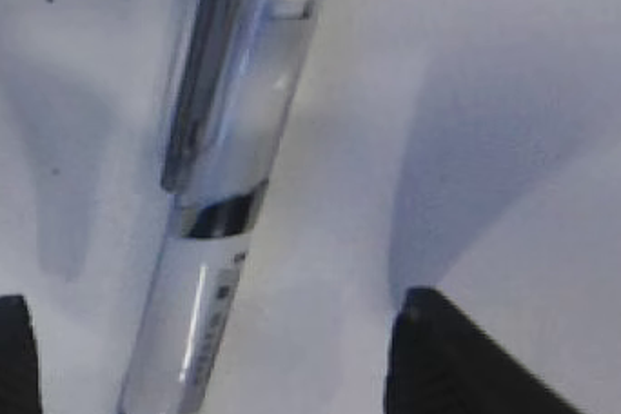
the pen at (238, 167) distance from fingertips: 2.1 cm
